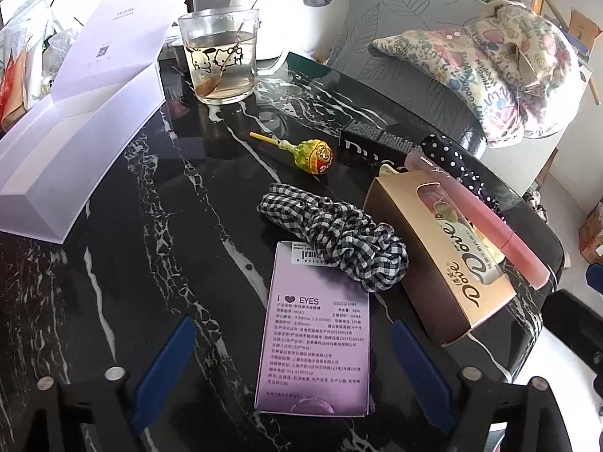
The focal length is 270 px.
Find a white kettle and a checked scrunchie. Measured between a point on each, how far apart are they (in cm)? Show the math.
White kettle: at (275, 47), depth ≈ 35.9 cm
Checked scrunchie: at (364, 247), depth ≈ 12.3 cm
Gap in the image plane ≈ 32.0 cm
Depth gap = 35.9 − 12.3 = 23.6 cm
Total distance = √(gap in the image plane² + depth gap²) = √(32.0² + 23.6²) = 39.8 cm
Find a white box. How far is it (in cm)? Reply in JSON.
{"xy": [65, 168], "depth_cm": 15.9}
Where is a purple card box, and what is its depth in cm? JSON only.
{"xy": [315, 344], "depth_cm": 12.0}
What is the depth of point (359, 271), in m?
0.125
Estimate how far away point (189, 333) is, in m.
0.105
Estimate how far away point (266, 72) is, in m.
0.277
